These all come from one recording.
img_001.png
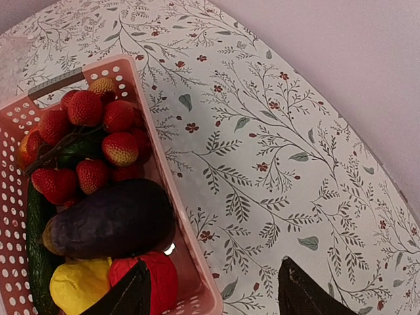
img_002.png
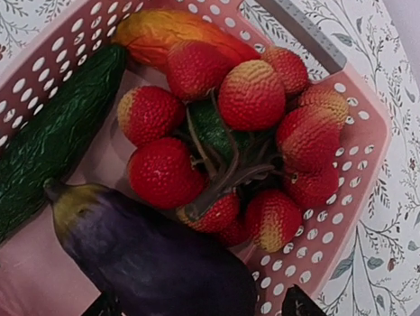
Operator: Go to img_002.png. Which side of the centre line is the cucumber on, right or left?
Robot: left
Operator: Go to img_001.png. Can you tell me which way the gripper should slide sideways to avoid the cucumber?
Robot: right
